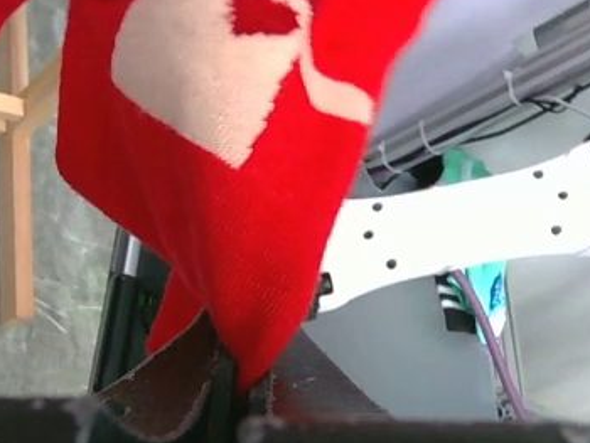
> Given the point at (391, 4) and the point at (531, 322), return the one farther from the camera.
The point at (531, 322).
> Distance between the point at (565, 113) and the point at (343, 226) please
379 mm.
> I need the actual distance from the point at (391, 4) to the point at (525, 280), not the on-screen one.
1507 mm.
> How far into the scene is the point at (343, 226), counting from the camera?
391 mm.
